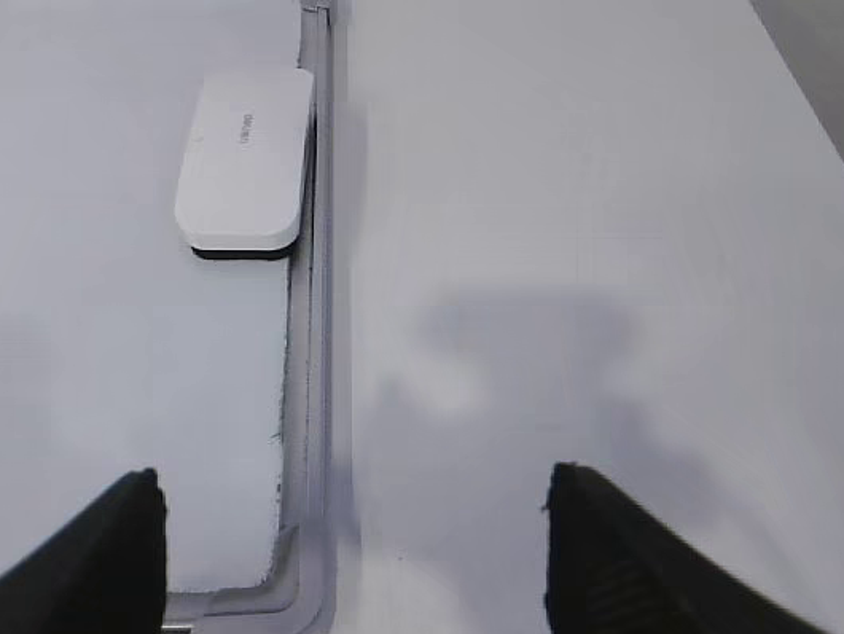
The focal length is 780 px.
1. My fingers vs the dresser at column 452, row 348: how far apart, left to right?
dresser not found
2. Locate an eraser with one point.
column 247, row 156
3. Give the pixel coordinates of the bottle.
not found
